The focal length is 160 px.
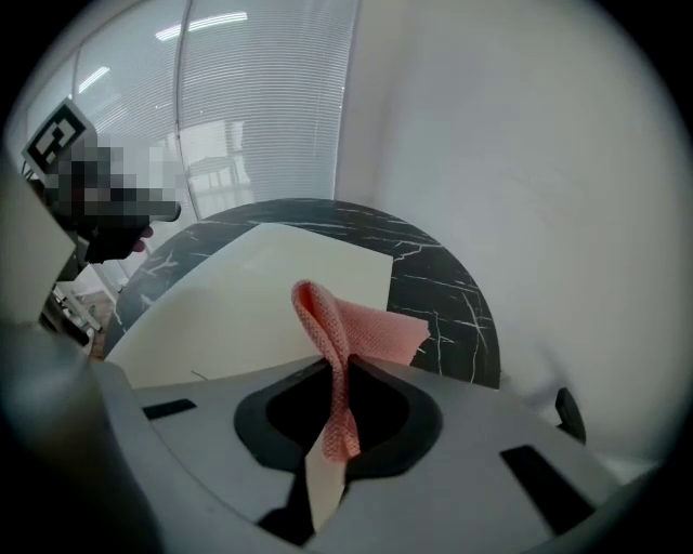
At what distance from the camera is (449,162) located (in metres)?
0.559

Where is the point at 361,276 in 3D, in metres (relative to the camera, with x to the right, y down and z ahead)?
(0.018, 0.001, 0.202)

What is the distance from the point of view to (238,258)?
0.199m

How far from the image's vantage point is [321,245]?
0.786 feet

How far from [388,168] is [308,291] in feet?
3.785

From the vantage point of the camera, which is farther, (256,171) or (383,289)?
(256,171)

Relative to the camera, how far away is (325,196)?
1.185m

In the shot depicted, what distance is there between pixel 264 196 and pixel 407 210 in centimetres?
98.1

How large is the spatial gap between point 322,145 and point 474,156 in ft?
3.043

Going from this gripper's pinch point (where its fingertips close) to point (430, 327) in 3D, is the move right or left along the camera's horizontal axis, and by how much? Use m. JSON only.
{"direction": "right", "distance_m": 0.131}

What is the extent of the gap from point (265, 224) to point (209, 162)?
1.103 meters

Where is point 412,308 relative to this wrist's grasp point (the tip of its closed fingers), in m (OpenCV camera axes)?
(0.110, 0.000, 0.137)

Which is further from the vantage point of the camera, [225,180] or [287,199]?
[225,180]

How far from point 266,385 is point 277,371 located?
0.014m

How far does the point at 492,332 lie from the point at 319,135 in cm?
130.6

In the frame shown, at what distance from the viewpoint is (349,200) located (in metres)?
1.225

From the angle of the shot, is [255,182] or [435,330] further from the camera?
[255,182]

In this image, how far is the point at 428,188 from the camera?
2.343 feet

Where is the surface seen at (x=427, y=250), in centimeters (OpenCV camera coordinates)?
(20.5, -6.4, 38.8)

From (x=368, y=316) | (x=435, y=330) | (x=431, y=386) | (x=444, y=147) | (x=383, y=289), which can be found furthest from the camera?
(x=444, y=147)

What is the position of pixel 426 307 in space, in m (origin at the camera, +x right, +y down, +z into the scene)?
(0.129, 0.053, 0.247)

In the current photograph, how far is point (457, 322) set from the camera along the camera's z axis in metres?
0.228

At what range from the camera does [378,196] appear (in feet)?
3.731

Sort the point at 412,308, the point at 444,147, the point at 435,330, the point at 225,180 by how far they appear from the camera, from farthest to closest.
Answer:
1. the point at 225,180
2. the point at 444,147
3. the point at 412,308
4. the point at 435,330

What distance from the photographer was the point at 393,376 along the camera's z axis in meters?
0.074

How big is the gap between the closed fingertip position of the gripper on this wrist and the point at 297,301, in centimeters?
4.4

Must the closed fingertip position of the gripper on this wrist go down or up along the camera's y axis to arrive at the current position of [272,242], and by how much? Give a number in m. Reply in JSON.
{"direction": "up", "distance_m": 0.102}
